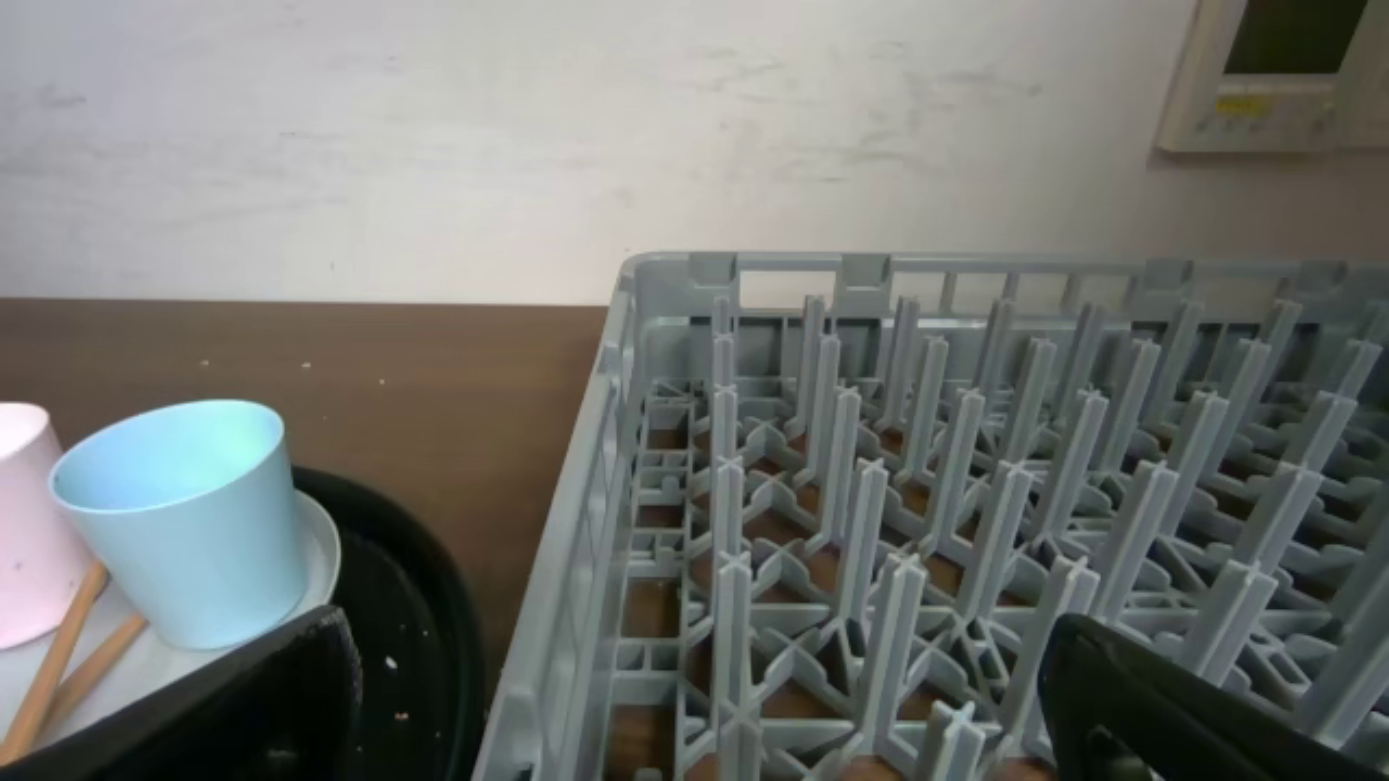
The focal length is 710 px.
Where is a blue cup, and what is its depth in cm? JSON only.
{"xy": [200, 521], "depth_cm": 25.2}
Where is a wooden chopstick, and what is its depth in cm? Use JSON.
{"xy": [35, 703], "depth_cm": 24.5}
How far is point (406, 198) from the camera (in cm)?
59.5
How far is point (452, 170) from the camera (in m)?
0.581
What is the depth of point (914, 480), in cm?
39.4
